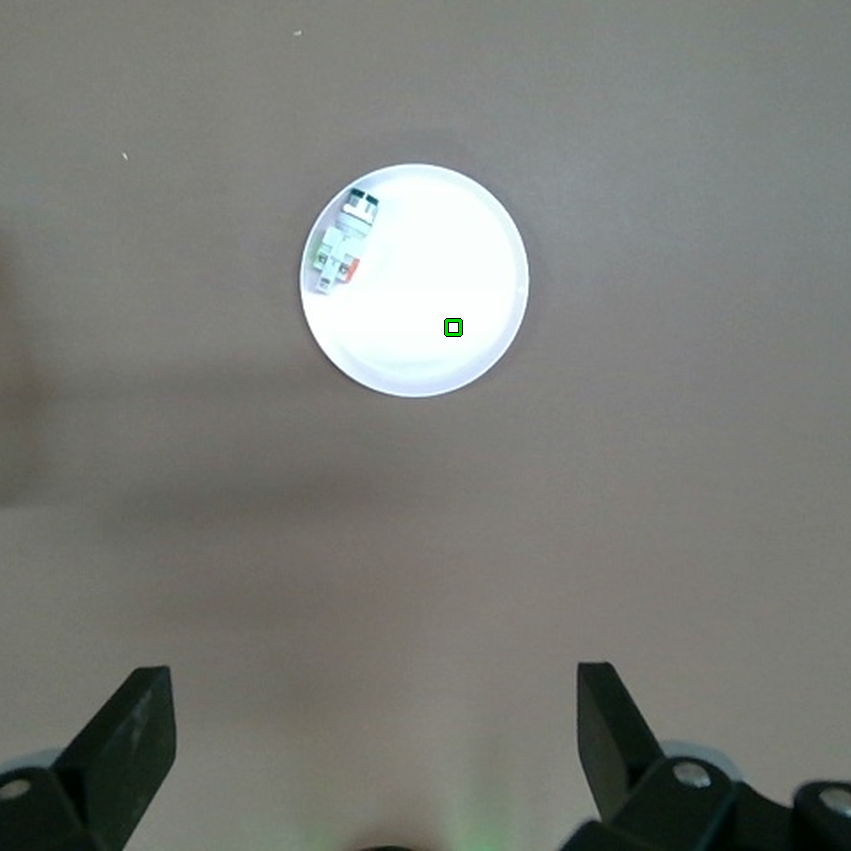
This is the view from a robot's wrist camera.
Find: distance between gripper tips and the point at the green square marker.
Approx. 437 millimeters.

